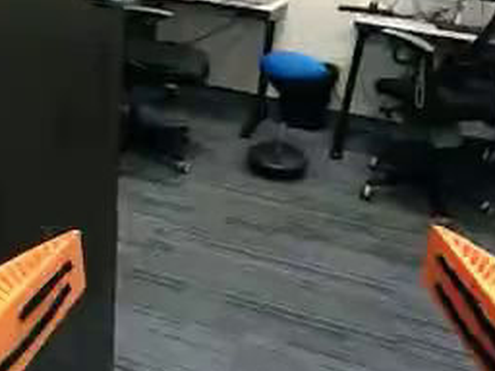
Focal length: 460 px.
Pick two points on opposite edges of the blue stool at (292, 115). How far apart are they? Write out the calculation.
True size ≈ 61.3 cm
Opposite edges: (283, 177), (301, 55)
Size in pixels = sqrt((301 - 283)^2 + (177 - 55)^2) = 123 px
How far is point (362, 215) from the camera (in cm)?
210.3
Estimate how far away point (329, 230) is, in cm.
195.0
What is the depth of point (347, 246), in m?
1.859
